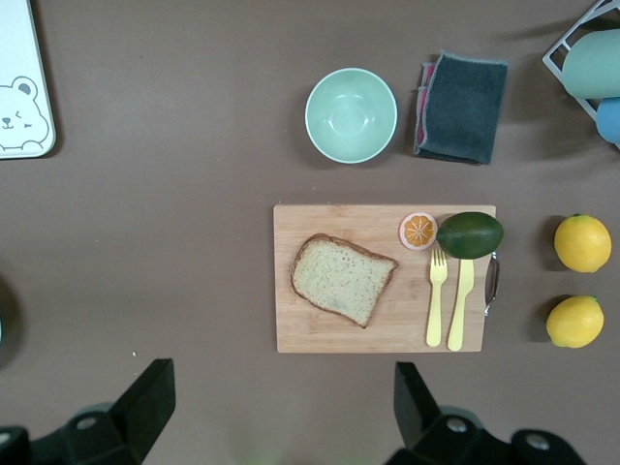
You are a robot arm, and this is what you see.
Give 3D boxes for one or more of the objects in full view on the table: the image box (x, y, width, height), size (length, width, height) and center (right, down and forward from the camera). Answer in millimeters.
1. dark teal folded cloth: [415, 52, 93, 113], [139, 113, 40], [207, -170, 515] mm
2. yellow lemon: [554, 214, 57, 58], [80, 58, 56], [390, 12, 542] mm
3. mint green bowl: [305, 68, 92, 96], [119, 118, 47], [54, -157, 516] mm
4. yellow lemon: [546, 295, 58, 53], [74, 64, 58], [396, 131, 566] mm

